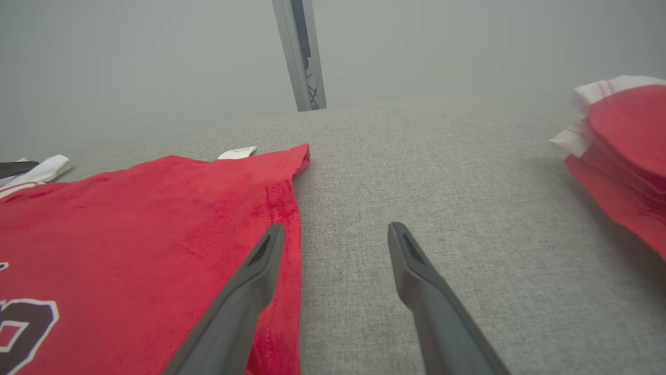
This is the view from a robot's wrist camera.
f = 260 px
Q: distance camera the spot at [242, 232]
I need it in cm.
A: 14.8 cm
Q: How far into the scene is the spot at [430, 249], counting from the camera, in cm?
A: 13.9 cm
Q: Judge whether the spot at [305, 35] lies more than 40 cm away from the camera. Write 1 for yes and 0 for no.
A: 1
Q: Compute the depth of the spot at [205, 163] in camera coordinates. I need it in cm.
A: 21.7 cm
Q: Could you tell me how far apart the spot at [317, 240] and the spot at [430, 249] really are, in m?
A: 0.063 m
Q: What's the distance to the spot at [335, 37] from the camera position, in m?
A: 0.528 m
